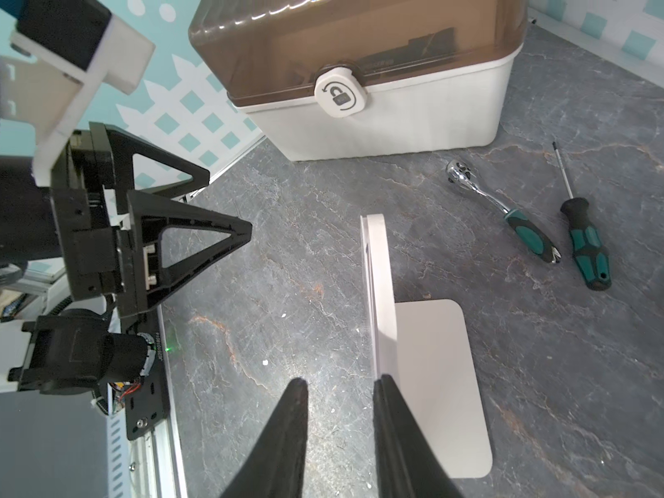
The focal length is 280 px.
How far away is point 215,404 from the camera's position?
0.389 metres

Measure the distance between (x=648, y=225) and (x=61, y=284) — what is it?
96.3 centimetres

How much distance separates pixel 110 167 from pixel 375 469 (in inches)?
8.45

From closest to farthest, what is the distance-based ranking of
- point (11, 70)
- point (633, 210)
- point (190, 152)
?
point (11, 70) → point (633, 210) → point (190, 152)

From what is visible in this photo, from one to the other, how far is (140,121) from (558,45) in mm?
654

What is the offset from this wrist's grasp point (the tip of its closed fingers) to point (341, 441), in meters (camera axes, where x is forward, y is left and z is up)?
(0.215, -0.007, -0.149)

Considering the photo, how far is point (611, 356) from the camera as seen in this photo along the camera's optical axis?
24.6cm

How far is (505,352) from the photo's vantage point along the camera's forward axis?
0.911ft

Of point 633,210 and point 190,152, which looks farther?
point 190,152

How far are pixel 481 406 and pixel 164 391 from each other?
42.3 centimetres

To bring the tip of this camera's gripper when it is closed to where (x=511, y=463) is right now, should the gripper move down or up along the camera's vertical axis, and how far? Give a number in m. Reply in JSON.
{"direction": "down", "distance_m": 0.132}

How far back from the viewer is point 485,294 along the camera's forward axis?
301mm

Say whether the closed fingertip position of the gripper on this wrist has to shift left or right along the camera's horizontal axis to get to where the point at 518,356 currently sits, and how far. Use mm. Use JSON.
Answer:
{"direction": "right", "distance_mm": 182}

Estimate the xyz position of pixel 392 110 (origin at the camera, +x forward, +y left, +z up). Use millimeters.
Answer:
(317, -71, 150)

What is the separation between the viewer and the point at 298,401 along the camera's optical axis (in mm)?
89

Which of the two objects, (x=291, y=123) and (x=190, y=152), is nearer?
(x=291, y=123)

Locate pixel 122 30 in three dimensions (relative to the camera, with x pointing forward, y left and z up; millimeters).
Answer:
(144, 107, 105)

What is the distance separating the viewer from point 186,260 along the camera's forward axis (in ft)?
0.624

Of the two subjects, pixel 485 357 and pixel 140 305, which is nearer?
pixel 140 305

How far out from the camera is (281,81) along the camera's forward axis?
315 mm

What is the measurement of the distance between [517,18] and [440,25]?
5.9cm

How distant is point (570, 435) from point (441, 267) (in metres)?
0.177

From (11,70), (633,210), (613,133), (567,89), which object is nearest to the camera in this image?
(11,70)

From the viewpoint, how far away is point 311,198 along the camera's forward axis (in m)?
0.438

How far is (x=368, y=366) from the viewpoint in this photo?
32.5 cm

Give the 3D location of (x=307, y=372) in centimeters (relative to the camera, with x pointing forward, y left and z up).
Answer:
(35.1, 3.0, -14.3)

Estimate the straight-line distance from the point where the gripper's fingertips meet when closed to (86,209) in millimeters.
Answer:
154
